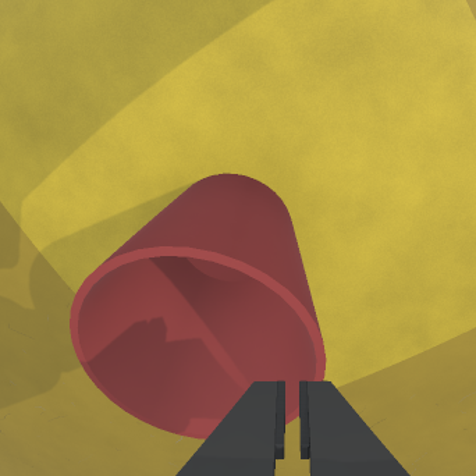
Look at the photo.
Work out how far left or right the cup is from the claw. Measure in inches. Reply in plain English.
The arm's lateral step to align the jaws with the cup is 1.7 in left.
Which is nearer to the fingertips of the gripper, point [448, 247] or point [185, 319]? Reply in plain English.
Measured against point [448, 247] and point [185, 319], the gripper tips sit closer to point [185, 319].
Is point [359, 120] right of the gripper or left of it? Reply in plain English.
Relative to my fingers, point [359, 120] is on my right.
